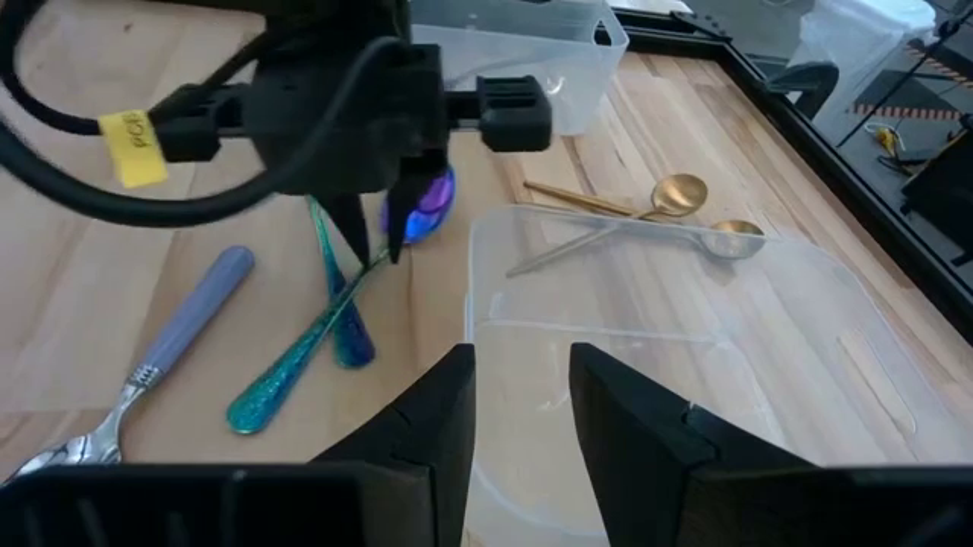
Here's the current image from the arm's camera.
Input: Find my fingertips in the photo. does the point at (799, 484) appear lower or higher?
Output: lower
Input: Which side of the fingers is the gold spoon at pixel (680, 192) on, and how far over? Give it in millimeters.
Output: right 139 millimeters
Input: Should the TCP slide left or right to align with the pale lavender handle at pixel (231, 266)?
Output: left
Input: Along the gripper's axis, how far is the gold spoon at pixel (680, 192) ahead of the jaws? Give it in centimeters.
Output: 27.8 centimeters
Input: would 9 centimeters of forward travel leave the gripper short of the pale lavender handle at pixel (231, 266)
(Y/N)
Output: Y
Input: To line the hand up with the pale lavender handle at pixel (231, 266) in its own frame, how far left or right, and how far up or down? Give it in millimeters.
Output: left 150 millimeters; down 35 millimeters
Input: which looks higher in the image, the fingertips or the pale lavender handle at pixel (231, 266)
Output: the pale lavender handle at pixel (231, 266)
